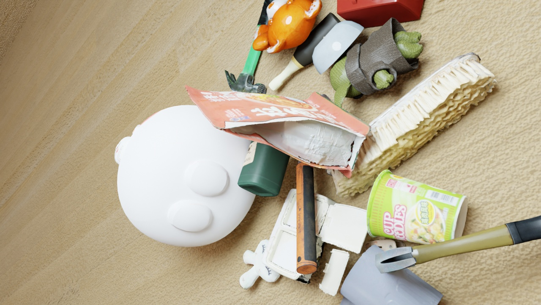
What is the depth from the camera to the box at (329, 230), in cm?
60.8
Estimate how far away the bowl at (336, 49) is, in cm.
67.2
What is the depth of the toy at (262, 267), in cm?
70.7
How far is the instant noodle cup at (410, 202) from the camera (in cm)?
52.2
